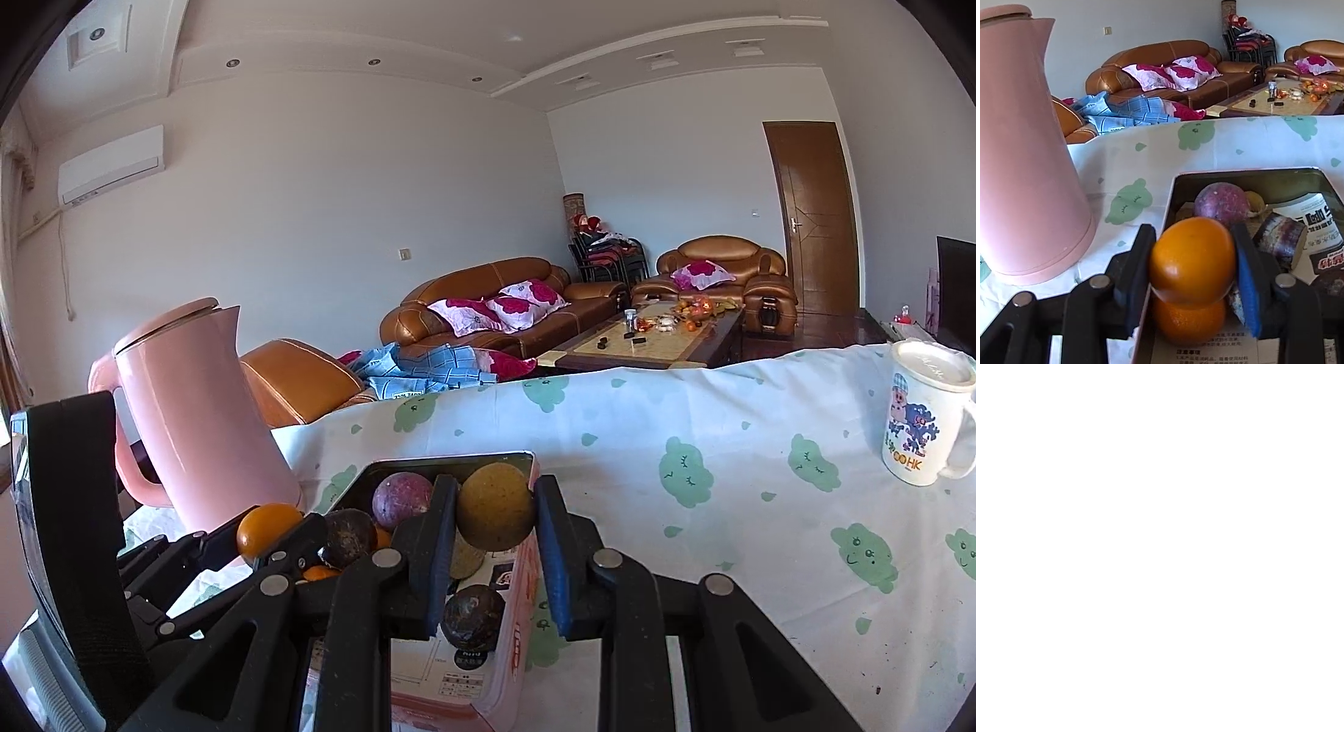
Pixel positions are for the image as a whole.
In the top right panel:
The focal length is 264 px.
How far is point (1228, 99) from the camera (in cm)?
185.5
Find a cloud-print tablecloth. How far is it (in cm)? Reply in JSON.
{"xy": [1329, 146], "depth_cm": 29.4}
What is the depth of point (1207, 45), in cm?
349.4
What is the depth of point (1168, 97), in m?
2.068
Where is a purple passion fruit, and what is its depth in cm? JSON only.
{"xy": [1221, 205], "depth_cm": 21.4}
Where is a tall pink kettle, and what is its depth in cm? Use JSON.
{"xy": [989, 150], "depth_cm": 15.3}
